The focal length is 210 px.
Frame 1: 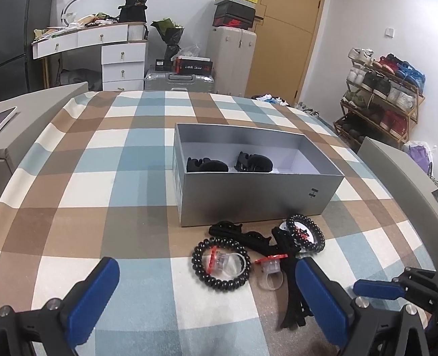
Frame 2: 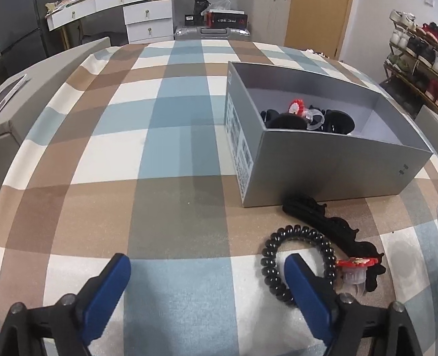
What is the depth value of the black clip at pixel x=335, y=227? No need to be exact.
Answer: The black clip at pixel x=335, y=227 sits 122 millimetres from the camera.
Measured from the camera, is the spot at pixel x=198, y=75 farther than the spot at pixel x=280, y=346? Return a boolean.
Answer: true
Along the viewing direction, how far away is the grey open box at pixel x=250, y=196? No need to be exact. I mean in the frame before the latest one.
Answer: The distance from the camera to the grey open box at pixel x=250, y=196 is 190 millimetres.
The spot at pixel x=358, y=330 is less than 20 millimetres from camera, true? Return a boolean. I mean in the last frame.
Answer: false
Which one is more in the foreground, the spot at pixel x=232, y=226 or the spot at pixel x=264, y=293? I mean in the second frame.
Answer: Of the spot at pixel x=232, y=226 and the spot at pixel x=264, y=293, nearest the camera position is the spot at pixel x=264, y=293.
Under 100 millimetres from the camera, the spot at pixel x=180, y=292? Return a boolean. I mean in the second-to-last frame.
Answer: false
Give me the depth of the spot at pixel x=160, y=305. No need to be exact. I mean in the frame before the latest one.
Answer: The depth of the spot at pixel x=160, y=305 is 130 millimetres.
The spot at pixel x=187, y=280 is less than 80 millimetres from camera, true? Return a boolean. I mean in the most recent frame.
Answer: false
